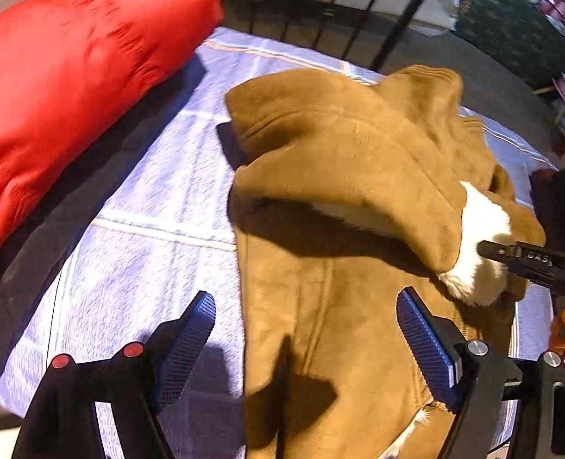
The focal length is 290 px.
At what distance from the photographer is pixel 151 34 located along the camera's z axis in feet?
0.622

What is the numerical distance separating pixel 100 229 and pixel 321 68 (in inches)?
15.64

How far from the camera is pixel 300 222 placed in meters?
0.285

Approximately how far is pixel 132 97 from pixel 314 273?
0.243m

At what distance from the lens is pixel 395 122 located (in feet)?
0.769

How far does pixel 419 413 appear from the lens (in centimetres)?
21.9

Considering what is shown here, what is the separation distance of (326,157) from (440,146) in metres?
0.220

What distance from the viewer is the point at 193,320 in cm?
9.5

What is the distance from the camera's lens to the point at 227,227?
0.284 metres

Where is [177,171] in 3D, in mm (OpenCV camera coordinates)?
(-114, -61, 287)

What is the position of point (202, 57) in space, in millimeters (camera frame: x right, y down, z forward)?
(-126, -255, 357)

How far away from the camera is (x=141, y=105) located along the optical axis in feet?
1.013

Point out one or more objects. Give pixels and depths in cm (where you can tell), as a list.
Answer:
- fur cuff [484, 227]: 26.1 cm
- red padded jacket [52, 88]

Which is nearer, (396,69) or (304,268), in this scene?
(304,268)

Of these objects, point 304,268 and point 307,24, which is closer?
point 304,268

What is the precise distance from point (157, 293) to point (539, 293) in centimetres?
59.6

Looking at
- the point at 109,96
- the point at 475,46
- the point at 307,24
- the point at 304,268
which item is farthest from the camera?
the point at 475,46

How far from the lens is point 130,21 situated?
16.4 cm
